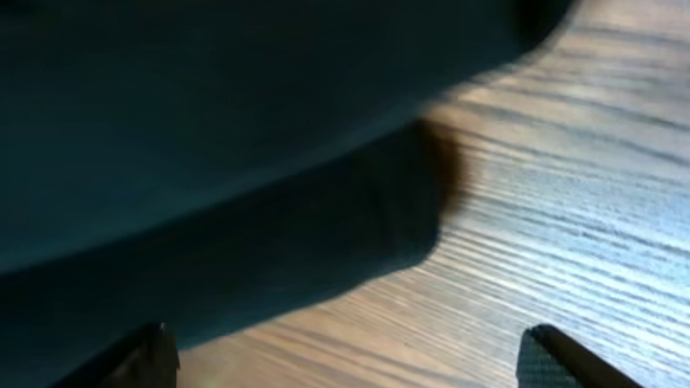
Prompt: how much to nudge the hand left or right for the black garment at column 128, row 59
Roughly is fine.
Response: That's 54 mm to the left.

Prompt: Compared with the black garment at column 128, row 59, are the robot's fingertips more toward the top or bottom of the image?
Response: The robot's fingertips are closer to the bottom edge than the black garment at column 128, row 59.

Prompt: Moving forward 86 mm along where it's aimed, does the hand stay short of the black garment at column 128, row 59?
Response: No.

